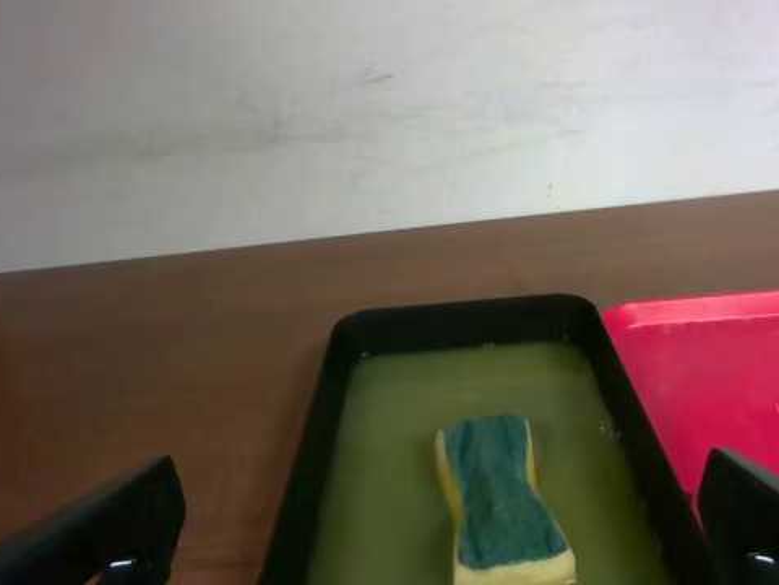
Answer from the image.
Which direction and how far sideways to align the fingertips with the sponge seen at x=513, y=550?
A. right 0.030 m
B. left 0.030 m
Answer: A
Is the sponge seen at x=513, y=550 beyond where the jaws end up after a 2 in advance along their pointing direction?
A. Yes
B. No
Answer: A
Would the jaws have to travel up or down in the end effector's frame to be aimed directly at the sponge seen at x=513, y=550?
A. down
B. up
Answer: A
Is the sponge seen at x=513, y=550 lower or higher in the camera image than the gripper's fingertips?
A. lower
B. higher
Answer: A
